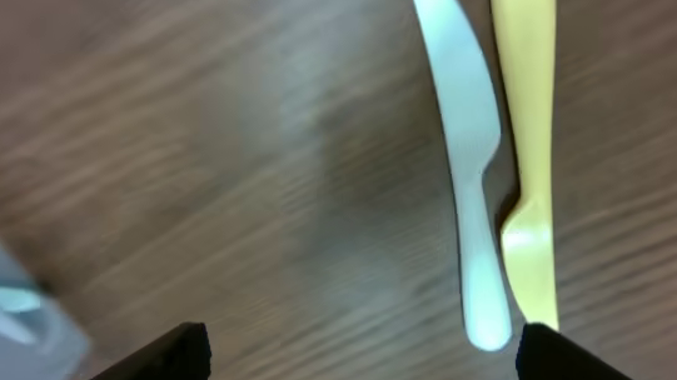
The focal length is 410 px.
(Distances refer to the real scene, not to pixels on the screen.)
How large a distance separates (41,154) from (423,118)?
176 mm

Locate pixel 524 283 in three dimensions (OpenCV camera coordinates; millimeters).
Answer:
(88, 44, 186)

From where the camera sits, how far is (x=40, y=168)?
197mm

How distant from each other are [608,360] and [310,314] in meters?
0.158

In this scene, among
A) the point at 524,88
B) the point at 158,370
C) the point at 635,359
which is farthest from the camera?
the point at 635,359

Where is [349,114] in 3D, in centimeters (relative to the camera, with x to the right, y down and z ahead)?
(0.5, -3.2, 17.1)

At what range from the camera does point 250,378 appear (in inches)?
9.20

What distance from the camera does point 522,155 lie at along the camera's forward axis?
0.166 metres

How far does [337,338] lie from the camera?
21.6cm

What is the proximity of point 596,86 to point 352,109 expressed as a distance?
0.098 metres

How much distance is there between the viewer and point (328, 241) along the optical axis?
19.5cm

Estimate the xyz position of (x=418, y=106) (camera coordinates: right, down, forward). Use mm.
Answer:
(33, -34, 167)

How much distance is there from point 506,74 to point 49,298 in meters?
0.253

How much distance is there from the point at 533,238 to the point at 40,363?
28.7 centimetres

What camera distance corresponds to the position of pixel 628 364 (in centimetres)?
20.3

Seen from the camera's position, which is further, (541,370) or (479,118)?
(479,118)

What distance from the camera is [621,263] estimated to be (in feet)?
0.599

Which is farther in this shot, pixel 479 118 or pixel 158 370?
pixel 479 118

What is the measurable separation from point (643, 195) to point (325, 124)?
14.2 cm

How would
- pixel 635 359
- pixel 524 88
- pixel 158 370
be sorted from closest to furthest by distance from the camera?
1. pixel 158 370
2. pixel 524 88
3. pixel 635 359

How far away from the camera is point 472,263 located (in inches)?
7.41

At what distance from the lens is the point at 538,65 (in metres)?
0.151

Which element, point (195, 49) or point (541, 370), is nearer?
point (541, 370)
